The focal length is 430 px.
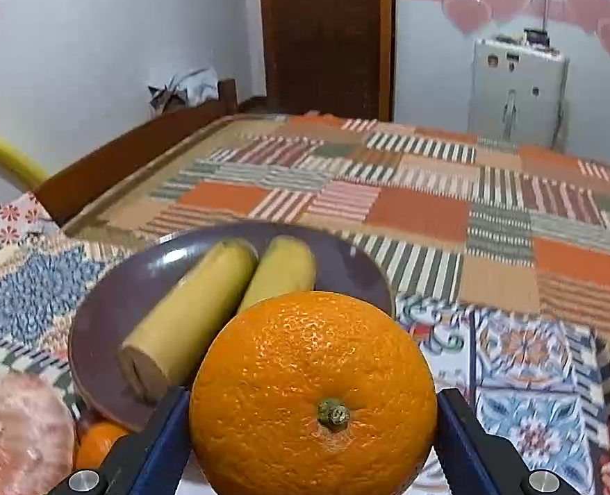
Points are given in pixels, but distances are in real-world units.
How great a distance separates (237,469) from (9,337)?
274 millimetres

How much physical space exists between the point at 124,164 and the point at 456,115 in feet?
5.119

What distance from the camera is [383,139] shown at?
3.669 feet

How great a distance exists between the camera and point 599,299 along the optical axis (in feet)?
1.795

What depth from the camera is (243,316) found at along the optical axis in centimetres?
10.8

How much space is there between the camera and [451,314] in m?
0.265

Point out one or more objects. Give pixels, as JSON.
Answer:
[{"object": "plate", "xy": [108, 359]}]

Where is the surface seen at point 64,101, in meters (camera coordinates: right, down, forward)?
(-0.906, -0.575, 1.385)

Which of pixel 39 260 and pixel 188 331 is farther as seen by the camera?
pixel 39 260

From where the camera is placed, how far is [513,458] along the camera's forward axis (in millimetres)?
75

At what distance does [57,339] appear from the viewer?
25.9 centimetres

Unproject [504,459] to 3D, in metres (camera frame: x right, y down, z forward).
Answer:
(0.042, 0.043, 0.075)

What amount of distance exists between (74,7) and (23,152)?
60.4 centimetres

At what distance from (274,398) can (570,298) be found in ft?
2.012

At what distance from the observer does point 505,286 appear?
1.914ft

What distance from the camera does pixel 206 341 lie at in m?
0.216

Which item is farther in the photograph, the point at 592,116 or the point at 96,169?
the point at 592,116

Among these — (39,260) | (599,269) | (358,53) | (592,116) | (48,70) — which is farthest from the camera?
(358,53)
